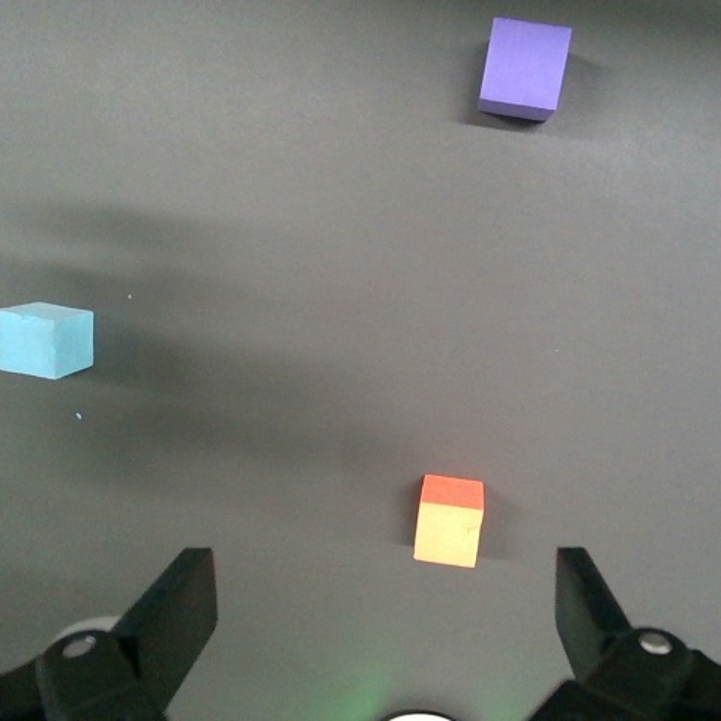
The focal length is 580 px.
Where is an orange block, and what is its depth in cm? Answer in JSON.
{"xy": [454, 502], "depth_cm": 55.5}
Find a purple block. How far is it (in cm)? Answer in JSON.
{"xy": [526, 59], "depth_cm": 45.3}
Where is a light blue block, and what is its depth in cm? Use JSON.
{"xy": [42, 338], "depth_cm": 55.0}
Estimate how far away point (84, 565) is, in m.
0.669
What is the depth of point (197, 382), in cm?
60.4
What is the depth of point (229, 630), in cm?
67.2
